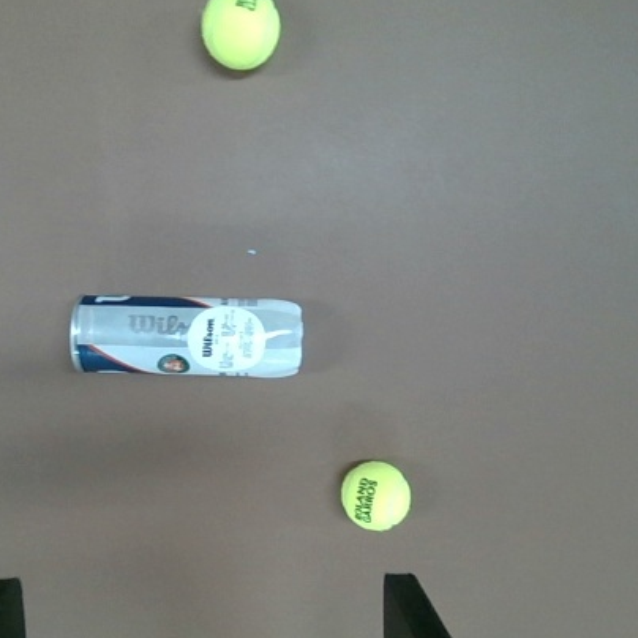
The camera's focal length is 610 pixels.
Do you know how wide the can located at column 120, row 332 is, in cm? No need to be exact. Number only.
7
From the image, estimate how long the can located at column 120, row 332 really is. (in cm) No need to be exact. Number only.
21
